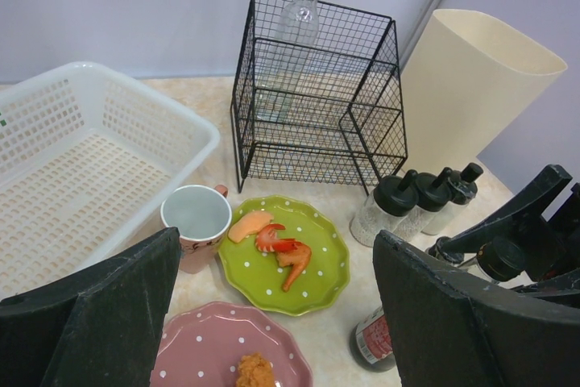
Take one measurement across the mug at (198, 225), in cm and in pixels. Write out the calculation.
True size ≈ 10.3 cm
Opposite edges: (190, 185), (206, 265)
Size in the image = sqrt((206 - 190)^2 + (265 - 185)^2) = 82 px
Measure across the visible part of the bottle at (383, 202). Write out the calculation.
True size ≈ 5.9 cm
Opposite edges: (371, 192), (402, 219)
Size in the image = sqrt((402 - 371)^2 + (219 - 192)^2) = 41 px
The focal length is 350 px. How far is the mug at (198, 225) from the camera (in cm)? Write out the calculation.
Depth = focal length * true size / size in the image = 350 * 10.3 / 82 = 44.0 cm
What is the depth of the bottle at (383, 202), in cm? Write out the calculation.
Depth = focal length * true size / size in the image = 350 * 5.9 / 41 = 50.4 cm
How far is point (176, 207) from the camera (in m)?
0.430
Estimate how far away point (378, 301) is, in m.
0.507
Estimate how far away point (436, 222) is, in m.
0.600
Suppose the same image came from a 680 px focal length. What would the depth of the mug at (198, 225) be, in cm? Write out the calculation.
Depth = focal length * true size / size in the image = 680 * 10.3 / 82 = 85.4 cm
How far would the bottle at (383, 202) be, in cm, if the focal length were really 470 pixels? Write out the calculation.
Depth = focal length * true size / size in the image = 470 * 5.9 / 41 = 67.6 cm
